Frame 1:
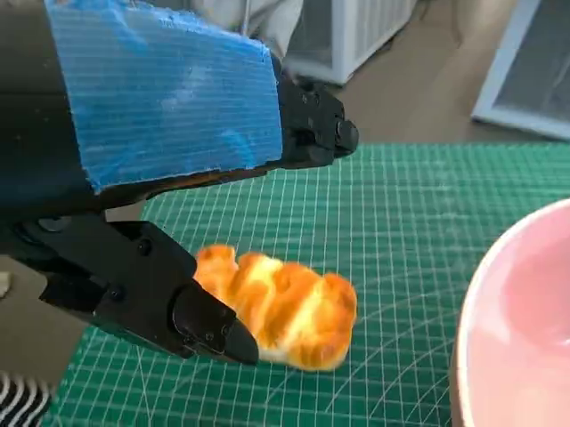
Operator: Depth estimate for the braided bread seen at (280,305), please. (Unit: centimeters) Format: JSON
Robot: {"value_cm": 19.8}
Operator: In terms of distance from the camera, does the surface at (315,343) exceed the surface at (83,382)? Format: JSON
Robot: {"value": false}
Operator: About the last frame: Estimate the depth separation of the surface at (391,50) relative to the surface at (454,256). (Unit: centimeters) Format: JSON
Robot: {"value_cm": 145.0}
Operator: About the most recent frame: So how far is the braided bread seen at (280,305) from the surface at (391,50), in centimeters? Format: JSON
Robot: {"value_cm": 181.9}
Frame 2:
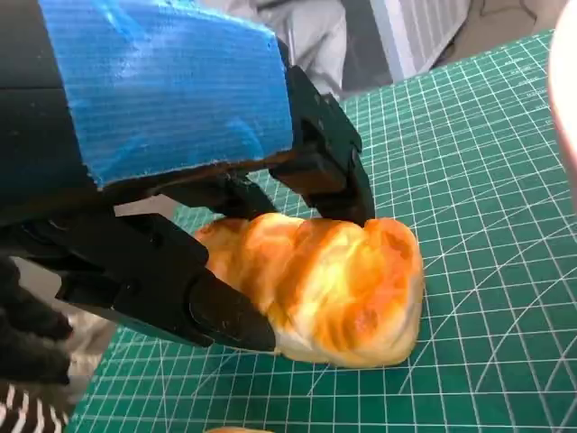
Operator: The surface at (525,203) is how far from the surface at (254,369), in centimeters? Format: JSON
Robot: {"value_cm": 14.4}
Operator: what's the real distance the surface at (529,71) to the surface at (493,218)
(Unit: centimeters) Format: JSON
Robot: {"value_cm": 12.4}
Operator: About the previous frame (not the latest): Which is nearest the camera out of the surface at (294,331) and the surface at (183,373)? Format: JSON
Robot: {"value": "surface at (294,331)"}
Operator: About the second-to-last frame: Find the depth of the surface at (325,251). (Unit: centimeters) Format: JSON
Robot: {"value_cm": 27.1}
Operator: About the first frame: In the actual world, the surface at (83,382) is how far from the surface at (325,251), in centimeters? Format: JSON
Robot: {"value_cm": 18.8}
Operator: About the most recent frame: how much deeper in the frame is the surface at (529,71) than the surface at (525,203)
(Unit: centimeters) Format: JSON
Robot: {"value_cm": 6.1}
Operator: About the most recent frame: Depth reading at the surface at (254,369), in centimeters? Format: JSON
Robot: {"value_cm": 16.2}
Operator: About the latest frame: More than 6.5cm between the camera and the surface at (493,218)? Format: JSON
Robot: {"value": true}
